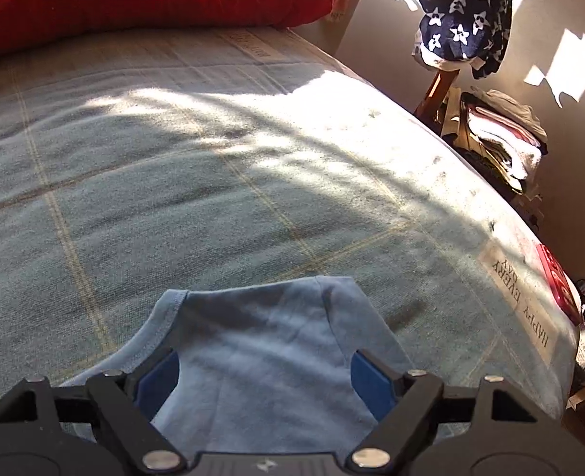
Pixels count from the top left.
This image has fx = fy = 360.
Along the viewing direction, how far away is the hanging cloth @ (466, 14)? -> 27.9 inches
Report the point-to-point distance between the hanging cloth @ (466, 14) and the spot at (177, 105). -> 31.9 inches
The spot at (399, 101) or the spot at (547, 322), farther from camera? -> The spot at (399, 101)
What margin of depth does the spot at (523, 269) have over the spot at (140, 147)? -> 4.4 inches
What's the camera depth reading for the spot at (484, 295)? -> 12.7 inches
